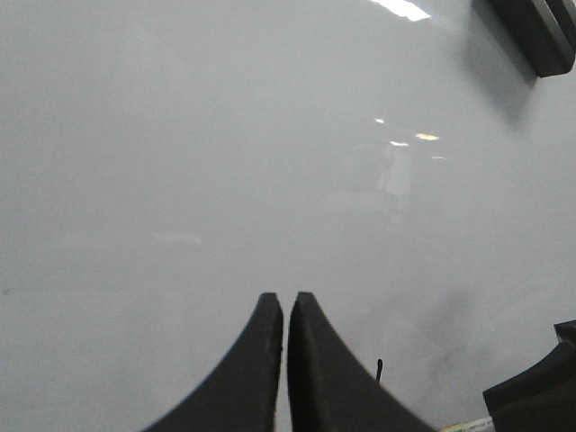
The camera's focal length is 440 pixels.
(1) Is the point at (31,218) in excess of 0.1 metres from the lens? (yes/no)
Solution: Yes.
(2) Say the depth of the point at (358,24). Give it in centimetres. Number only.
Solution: 27.8
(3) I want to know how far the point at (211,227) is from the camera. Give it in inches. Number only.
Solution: 9.2
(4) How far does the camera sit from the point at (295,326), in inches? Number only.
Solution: 3.8
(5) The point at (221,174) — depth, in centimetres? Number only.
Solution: 23.5
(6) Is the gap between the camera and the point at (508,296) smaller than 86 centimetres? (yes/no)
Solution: Yes.
